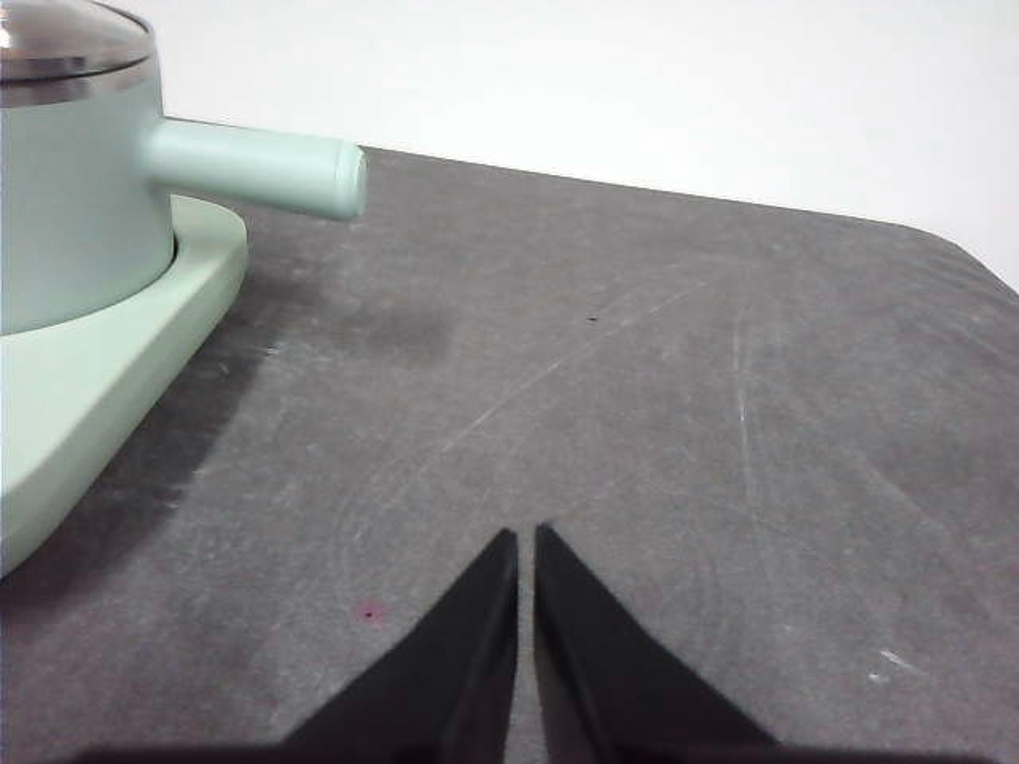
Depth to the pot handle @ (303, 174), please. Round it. 11 in
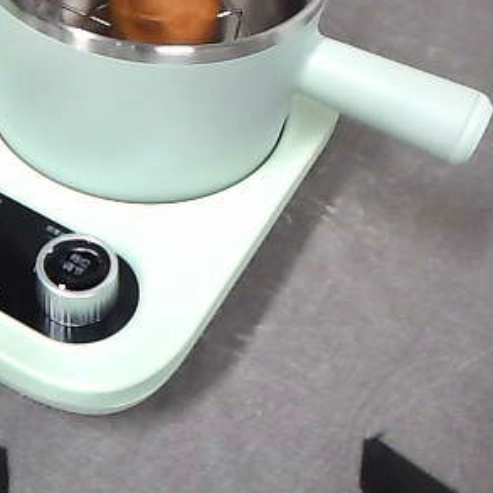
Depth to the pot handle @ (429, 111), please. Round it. 12 in
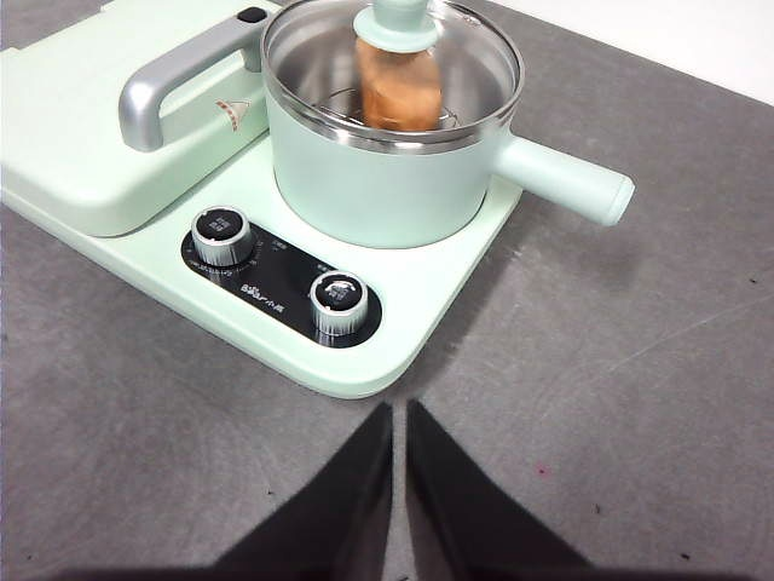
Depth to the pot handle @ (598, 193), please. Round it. 12 in
